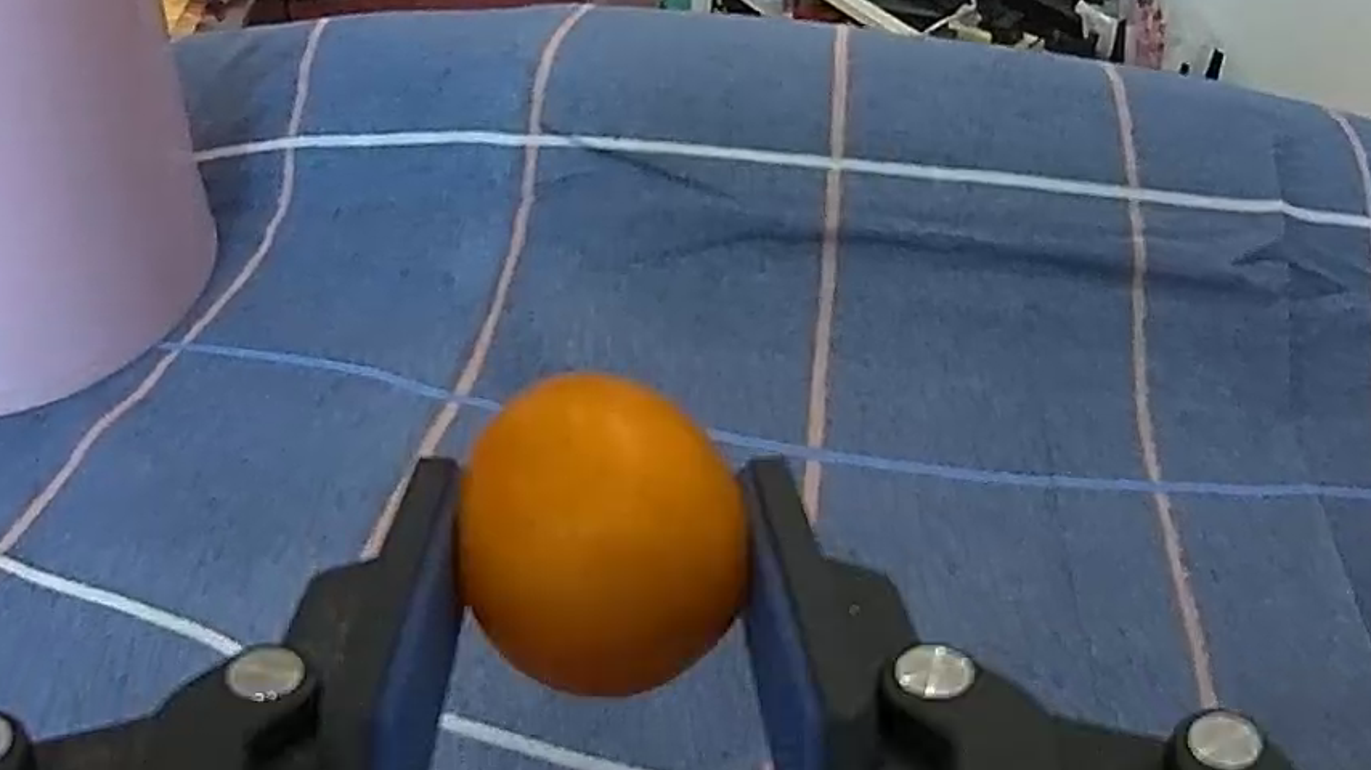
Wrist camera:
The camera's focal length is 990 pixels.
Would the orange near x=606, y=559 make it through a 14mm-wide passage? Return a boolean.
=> false
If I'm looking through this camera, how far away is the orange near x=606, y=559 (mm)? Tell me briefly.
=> 98mm, roughly.
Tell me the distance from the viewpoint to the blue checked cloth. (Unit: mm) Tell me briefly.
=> About 242mm.
